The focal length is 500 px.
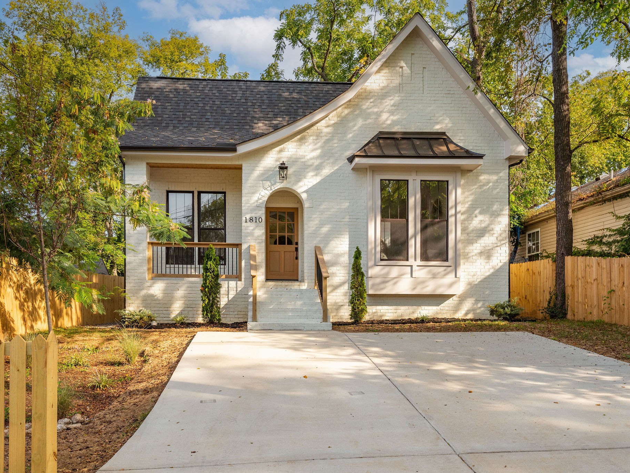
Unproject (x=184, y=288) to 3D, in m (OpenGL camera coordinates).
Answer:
(-3.16, -1.27, -12.27)

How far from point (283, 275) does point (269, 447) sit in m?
9.73

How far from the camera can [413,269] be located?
12.2 meters

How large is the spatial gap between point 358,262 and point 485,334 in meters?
3.56

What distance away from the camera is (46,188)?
683cm

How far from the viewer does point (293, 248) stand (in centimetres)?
1389

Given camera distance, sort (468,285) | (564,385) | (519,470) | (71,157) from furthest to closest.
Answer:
1. (468,285)
2. (71,157)
3. (564,385)
4. (519,470)

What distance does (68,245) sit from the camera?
7.87 metres

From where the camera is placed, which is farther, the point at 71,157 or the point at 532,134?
the point at 532,134

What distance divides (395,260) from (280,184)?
3.38 meters

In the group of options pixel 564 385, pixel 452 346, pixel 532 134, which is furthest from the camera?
pixel 532 134

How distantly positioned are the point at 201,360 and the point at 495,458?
174 inches

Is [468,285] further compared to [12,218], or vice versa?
[468,285]

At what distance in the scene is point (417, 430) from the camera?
4494mm

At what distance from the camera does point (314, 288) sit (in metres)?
12.4

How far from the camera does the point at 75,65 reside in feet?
66.0

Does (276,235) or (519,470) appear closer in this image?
(519,470)

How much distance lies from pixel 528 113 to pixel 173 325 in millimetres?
12293

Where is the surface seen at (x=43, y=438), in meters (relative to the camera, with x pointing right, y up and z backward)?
(-1.75, -1.30, -3.28)

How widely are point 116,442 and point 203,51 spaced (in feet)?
89.2

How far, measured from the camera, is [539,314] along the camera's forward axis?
14.2 meters

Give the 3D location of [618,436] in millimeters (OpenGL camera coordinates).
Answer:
(2641, -1740, -4350)

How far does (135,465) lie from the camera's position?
3781mm
